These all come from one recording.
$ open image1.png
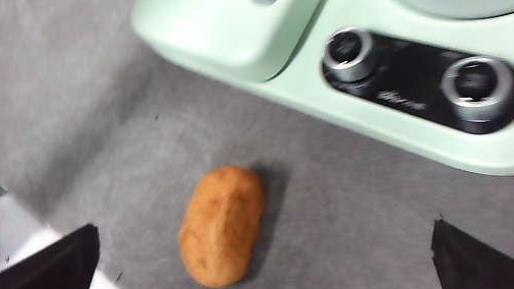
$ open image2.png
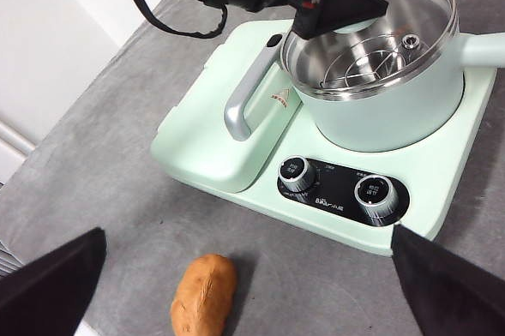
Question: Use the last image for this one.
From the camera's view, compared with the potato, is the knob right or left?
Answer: Right.

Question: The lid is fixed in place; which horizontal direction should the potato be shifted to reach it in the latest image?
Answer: Right.

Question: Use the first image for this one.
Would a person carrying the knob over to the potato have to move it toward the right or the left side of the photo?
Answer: Left.

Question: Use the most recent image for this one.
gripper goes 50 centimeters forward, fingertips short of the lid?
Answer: No.

